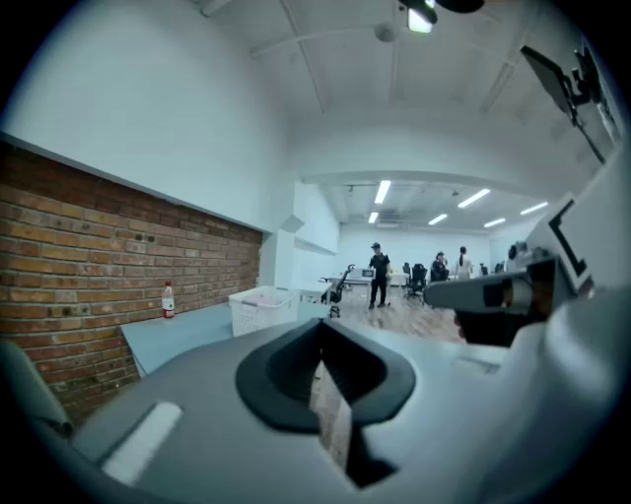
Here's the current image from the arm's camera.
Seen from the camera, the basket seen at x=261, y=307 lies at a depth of 21.8 in.
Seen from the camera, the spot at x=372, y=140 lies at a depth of 59.3 in.
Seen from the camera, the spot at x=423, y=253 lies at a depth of 203.1 in.
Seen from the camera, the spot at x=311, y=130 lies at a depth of 67.4 in.
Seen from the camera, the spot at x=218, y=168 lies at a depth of 32.5 in.
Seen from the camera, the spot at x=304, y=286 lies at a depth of 82.9 in.
